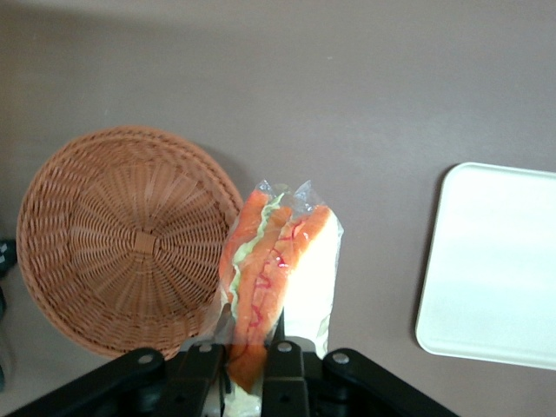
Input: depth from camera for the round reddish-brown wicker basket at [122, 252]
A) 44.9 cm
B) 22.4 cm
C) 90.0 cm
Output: A
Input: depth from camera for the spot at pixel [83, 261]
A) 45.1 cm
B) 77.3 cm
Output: A
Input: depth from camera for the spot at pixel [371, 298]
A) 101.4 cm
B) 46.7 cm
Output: B
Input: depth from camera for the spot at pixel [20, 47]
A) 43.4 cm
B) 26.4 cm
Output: A
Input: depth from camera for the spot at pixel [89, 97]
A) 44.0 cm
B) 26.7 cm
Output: A
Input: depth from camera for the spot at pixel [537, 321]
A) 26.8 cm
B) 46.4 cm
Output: B
